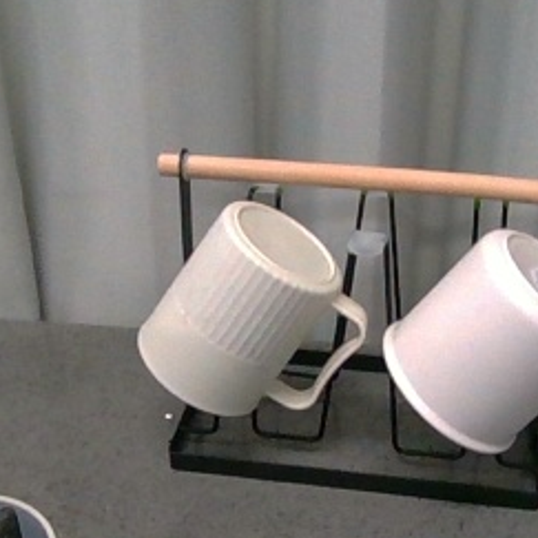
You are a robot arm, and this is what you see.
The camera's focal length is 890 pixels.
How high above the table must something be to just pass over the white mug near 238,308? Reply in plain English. The top of the white mug near 238,308 is 16.5 cm above the table.
